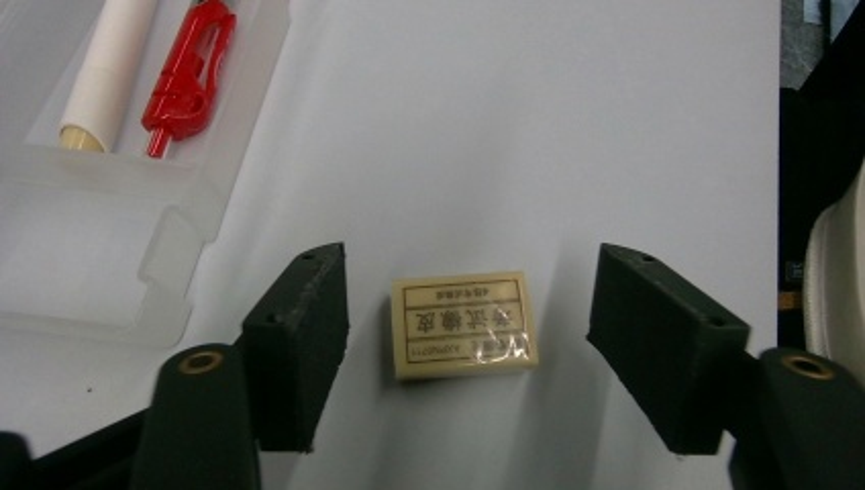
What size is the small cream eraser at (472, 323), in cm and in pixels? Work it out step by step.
Actual span ≈ 3.3 cm
Opposite edges: (393, 330), (532, 319)
Span in pixels = sqrt((532 - 393)^2 + (330 - 319)^2) = 139 px
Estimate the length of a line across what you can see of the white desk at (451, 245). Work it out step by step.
Actual span ≈ 16.0 cm
Opposite edges: (211, 245), (774, 245)
Span in pixels = 774 - 211 = 563 px
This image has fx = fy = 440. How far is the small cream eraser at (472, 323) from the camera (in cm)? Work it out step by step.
Depth = focal length * actual span / span in pixels = 440 * 3.3 / 139 = 10.4 cm
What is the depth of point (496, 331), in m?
0.104
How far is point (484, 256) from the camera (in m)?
0.124
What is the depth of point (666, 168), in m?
0.135
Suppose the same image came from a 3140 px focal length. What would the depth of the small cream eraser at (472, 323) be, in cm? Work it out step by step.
Depth = focal length * actual span / span in pixels = 3140 * 3.3 / 139 = 74.5 cm
